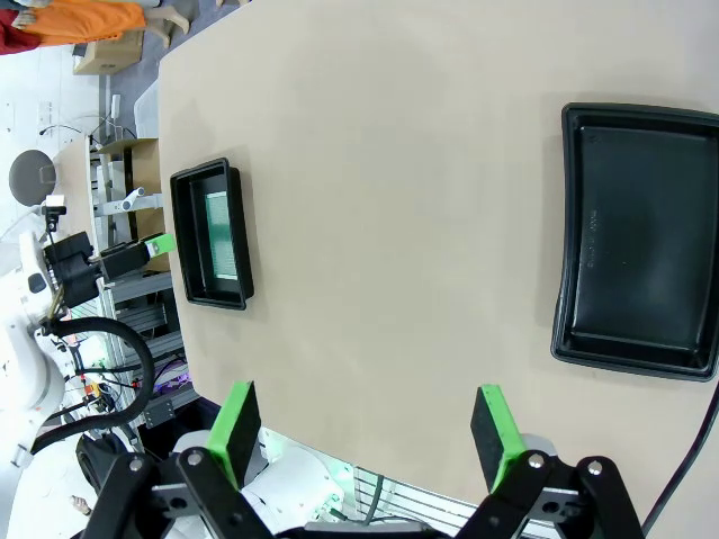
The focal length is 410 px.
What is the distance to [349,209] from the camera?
401 mm

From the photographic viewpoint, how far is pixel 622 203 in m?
0.25

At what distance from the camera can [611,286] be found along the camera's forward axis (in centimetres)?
27.0

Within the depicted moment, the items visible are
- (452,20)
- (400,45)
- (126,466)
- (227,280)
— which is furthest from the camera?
(227,280)

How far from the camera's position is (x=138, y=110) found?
203.2cm

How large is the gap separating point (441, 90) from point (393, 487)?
0.61 metres

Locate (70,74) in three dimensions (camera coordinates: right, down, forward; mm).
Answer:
(-2255, -1541, 2292)

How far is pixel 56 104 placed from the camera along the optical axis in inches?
88.85

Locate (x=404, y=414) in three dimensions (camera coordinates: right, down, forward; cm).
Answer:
(4.9, 15.6, 41.2)

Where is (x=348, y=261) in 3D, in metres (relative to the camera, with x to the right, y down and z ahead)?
(-0.012, -0.008, 0.414)

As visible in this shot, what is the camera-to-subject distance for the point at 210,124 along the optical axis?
1.645 ft

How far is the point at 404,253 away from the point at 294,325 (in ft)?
0.59

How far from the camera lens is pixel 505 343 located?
1.094 feet

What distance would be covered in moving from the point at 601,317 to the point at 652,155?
0.13 meters

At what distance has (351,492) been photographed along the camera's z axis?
0.68 meters

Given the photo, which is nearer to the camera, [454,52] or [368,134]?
[454,52]

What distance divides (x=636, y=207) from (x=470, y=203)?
138 mm

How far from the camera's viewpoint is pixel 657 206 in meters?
0.24

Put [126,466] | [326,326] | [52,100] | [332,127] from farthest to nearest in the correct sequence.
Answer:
[52,100] > [326,326] > [332,127] > [126,466]

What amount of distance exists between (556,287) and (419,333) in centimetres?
14.0

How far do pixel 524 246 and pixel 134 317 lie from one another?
2152 millimetres
